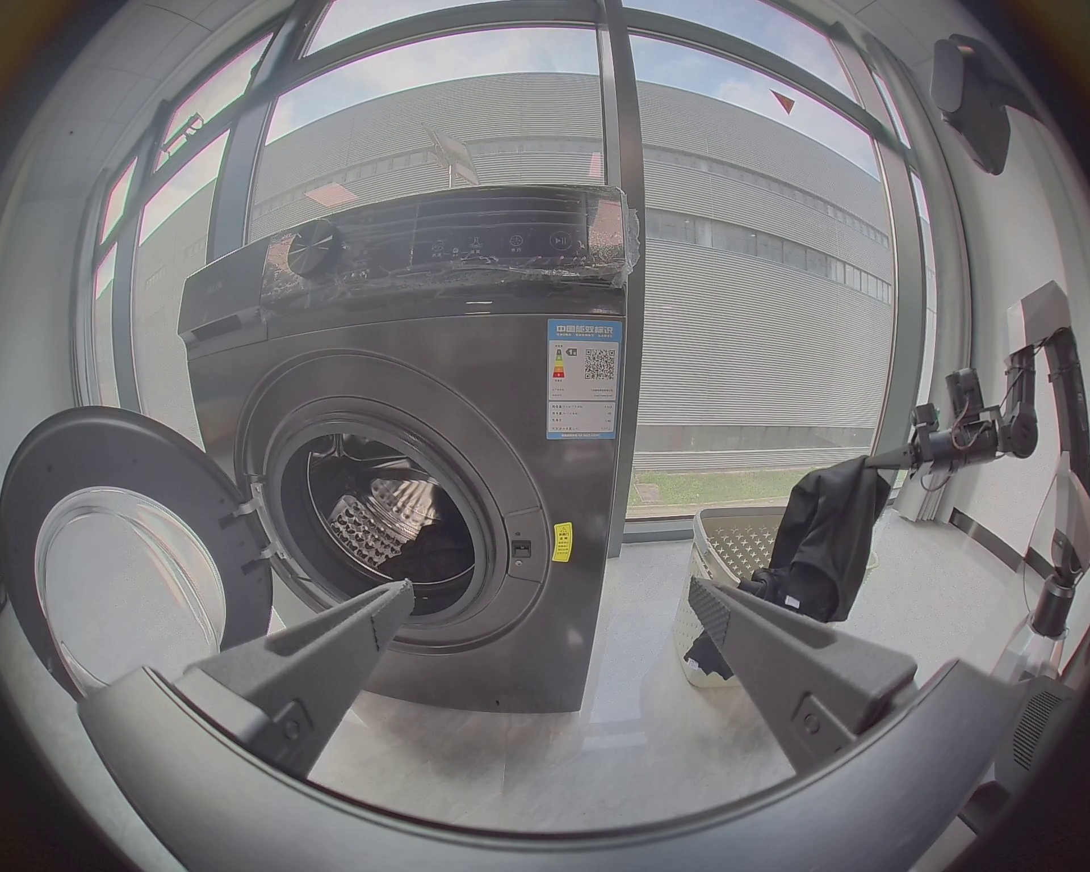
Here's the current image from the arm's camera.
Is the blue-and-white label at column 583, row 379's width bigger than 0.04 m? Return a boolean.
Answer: True
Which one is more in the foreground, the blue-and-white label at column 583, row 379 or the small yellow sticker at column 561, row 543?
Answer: The blue-and-white label
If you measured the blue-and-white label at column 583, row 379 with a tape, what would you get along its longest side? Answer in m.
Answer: 0.111 m
